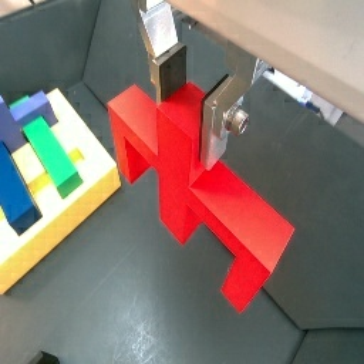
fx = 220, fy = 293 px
deeper of the point at (138, 260) and the point at (182, 141) - the point at (138, 260)
sensor-to-point at (225, 129) distance - 12 cm
depth reading for the point at (93, 257) - 38 cm
the yellow board at (59, 215) camera range - 35 cm
the point at (269, 46) vs the point at (329, 280) farther - the point at (329, 280)
lens-to-point at (307, 296) distance - 32 cm
spatial distance the point at (307, 296) to the yellow board at (59, 215) - 39 cm
